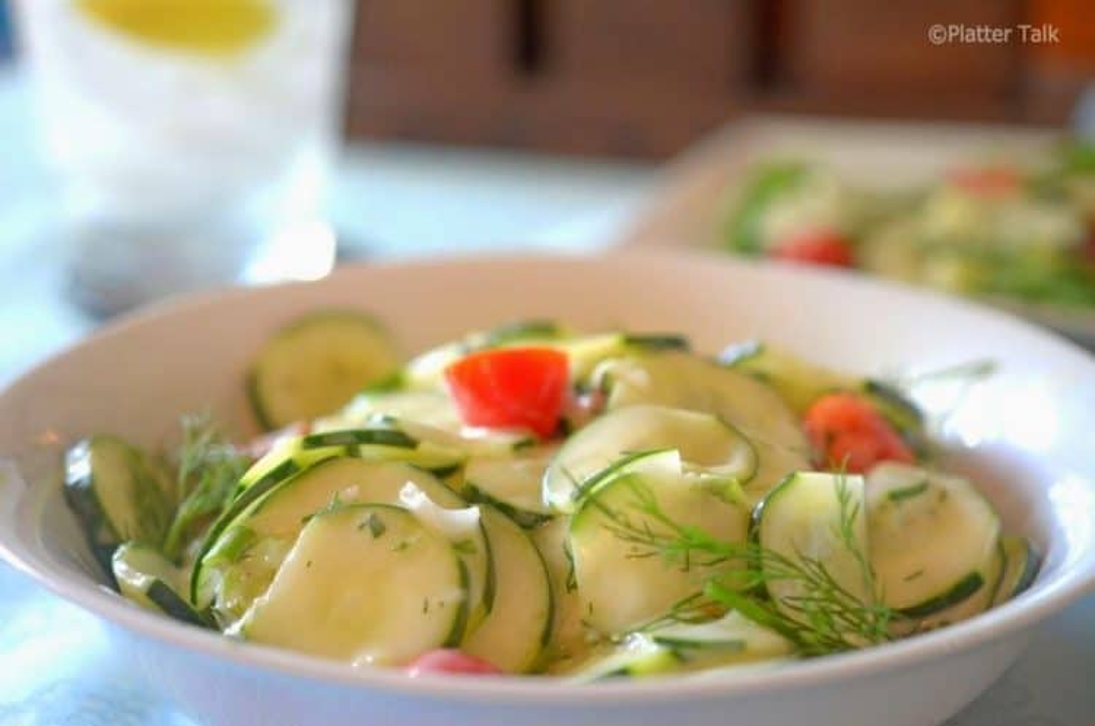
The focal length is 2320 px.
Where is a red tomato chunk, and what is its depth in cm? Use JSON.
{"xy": [511, 389], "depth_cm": 48.3}
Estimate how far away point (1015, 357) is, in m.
0.54
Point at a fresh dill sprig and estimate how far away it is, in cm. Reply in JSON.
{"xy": [754, 576], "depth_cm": 42.7}
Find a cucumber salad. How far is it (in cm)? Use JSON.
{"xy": [546, 509], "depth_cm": 45.0}
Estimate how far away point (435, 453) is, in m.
0.47
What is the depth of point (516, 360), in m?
0.49
